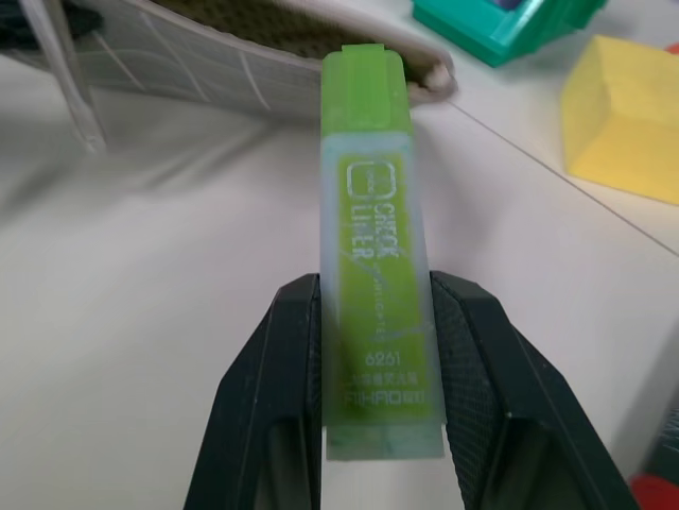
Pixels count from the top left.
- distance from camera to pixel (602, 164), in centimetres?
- About 26.7 centimetres.
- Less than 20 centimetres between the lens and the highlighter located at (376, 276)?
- Yes
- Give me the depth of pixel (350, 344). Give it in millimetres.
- Approximately 81 millimetres.
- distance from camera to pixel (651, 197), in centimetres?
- It's about 27.5 centimetres away.
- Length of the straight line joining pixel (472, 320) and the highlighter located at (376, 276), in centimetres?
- Straight line: 2.2 centimetres.
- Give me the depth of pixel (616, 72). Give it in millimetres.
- About 267 millimetres from the camera.
